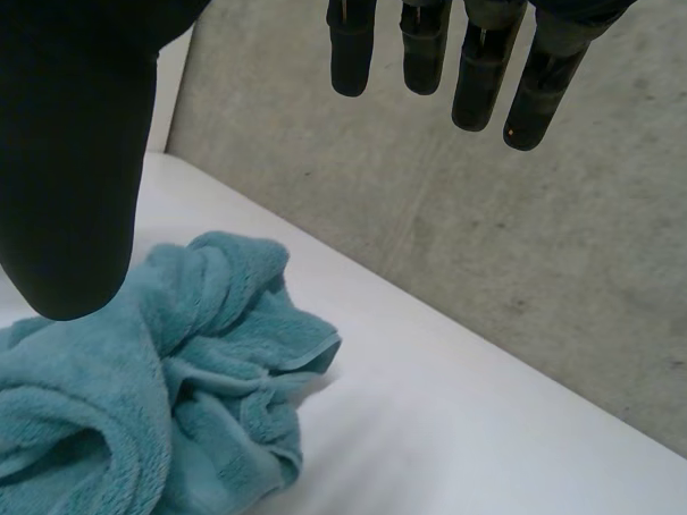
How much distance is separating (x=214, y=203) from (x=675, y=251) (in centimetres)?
69.5

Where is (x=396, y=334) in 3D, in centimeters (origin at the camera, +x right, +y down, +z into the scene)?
(7.0, 10.1, 59.6)

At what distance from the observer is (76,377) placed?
0.227 m

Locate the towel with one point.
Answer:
(122,399)

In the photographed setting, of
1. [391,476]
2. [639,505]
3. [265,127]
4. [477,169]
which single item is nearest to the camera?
[391,476]

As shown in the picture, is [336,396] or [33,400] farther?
[336,396]

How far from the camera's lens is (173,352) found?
1.033ft

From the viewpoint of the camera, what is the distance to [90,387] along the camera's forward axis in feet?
0.741

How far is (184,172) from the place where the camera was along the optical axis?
88.6 cm

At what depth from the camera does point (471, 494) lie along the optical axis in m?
0.381

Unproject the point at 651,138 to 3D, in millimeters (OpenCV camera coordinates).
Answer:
(384, -148, 558)

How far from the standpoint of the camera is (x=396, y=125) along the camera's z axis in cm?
71.7

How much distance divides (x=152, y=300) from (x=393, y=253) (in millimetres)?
500

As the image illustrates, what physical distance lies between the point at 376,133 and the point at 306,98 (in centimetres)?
15.5

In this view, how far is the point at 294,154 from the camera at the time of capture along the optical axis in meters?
0.820

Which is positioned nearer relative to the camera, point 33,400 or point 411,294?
point 33,400

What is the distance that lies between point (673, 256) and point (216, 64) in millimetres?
833

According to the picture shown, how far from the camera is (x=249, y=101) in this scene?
853 mm
